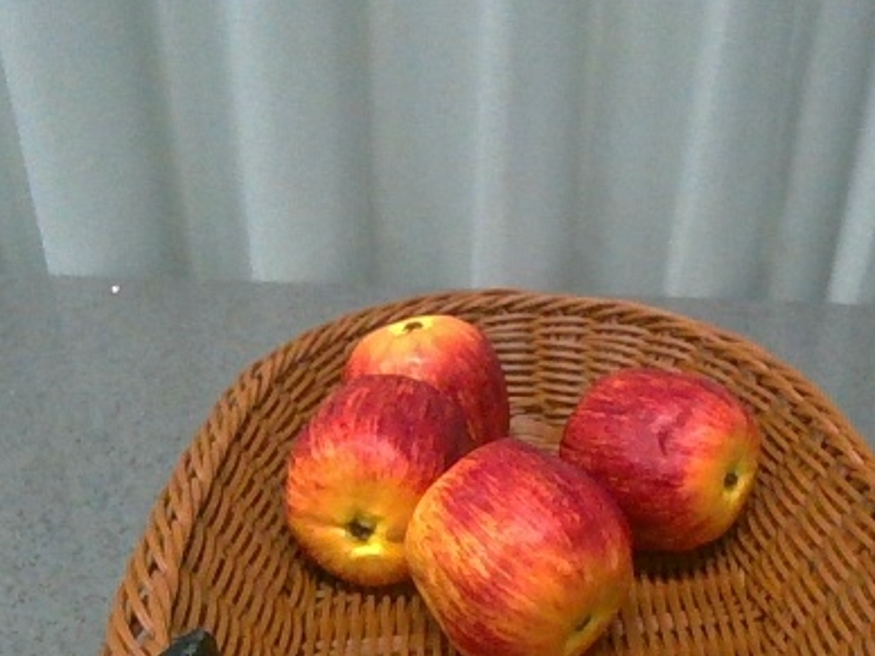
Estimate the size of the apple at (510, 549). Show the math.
Actual size: about 6.9 cm
Opposite edges: (439, 478), (598, 637)
Size in pixels = sqrt((598 - 439)^2 + (637 - 478)^2) = 225 px
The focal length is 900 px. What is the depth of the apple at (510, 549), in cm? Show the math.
Depth = focal length * actual size / size in pixels = 900 * 6.9 / 225 = 27.6 cm
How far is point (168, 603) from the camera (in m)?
0.24
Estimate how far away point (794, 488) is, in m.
0.34
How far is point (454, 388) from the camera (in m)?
0.35
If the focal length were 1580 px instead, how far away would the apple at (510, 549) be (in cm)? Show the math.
Depth = focal length * actual size / size in pixels = 1580 * 6.9 / 225 = 48.5 cm
